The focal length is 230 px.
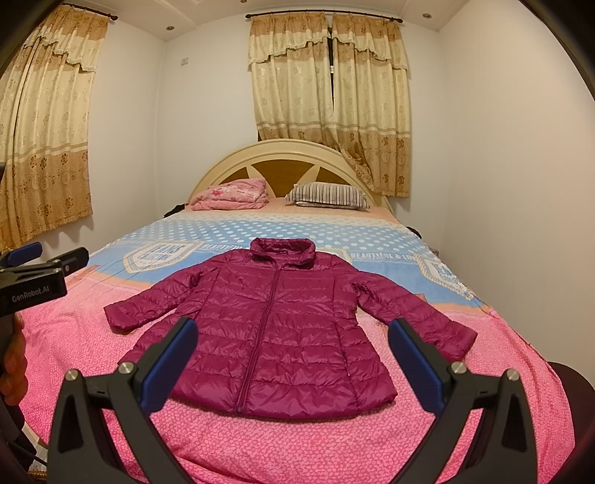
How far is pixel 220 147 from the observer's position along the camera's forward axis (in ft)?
6.44

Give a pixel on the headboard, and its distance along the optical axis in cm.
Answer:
(282, 156), 187.9 cm

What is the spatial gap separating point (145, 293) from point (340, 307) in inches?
20.04

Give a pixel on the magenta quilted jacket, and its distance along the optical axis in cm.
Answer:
(275, 328), 42.2 cm

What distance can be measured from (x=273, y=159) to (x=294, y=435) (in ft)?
6.53

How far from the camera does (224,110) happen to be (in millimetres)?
1825

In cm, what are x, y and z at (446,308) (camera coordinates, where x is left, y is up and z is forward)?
(-41.6, -14.5, 49.5)

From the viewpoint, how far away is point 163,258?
775mm

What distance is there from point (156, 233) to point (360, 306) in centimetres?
107.5

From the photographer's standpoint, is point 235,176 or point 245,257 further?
point 235,176

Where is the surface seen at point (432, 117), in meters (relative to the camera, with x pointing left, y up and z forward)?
(-1.314, 1.259, 1.523)

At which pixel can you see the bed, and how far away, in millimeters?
(260,443), 218 millimeters

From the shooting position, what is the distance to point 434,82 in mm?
1368

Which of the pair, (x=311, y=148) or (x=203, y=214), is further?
(x=311, y=148)

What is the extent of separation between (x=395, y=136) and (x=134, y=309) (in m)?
2.10

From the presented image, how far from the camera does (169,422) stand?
22.4 centimetres

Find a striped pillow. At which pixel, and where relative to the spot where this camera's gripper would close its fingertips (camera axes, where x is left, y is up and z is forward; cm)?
[327,196], offset (-27.5, 46.4, 151.3)

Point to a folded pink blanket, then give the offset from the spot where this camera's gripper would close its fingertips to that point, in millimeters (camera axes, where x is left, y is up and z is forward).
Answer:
(231, 194), offset (445, 482, 1500)

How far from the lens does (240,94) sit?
175.1 cm

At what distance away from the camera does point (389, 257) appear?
0.80m

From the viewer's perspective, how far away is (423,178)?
1.76 meters

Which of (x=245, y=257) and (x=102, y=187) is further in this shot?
(x=102, y=187)
